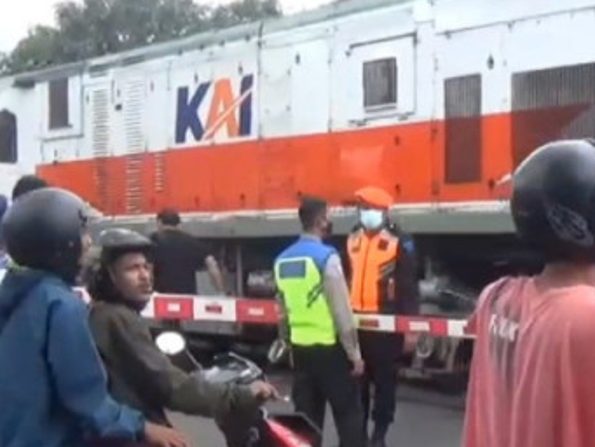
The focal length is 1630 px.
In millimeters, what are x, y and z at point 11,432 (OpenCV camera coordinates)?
(-942, 693, 5494)

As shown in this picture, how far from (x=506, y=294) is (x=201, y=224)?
49.0 ft

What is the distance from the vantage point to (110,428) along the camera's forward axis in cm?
546

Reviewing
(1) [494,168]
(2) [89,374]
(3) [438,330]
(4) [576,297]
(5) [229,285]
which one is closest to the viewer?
(4) [576,297]

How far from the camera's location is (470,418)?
368 centimetres

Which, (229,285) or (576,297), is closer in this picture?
(576,297)

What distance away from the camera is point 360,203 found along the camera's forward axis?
1191 cm

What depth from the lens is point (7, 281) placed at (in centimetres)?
558

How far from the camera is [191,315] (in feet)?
51.5

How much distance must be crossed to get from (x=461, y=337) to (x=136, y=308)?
698 centimetres

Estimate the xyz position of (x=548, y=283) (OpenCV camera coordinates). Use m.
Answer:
(0.54, 0.13, 3.50)

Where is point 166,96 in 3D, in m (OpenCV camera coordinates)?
(-1.51, -1.47, 19.40)

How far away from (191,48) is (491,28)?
17.2 feet

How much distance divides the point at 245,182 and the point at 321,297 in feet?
27.3

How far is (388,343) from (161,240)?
208 inches

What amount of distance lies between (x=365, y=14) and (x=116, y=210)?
5.27 m

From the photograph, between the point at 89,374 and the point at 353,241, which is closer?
the point at 89,374

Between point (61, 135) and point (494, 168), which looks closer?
point (494, 168)

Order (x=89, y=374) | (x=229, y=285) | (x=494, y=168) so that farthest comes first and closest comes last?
(x=229, y=285) > (x=494, y=168) > (x=89, y=374)

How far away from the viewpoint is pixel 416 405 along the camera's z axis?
543 inches

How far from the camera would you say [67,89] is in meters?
21.4

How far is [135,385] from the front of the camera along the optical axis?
6.19 m

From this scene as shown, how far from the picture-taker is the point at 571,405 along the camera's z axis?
3297mm
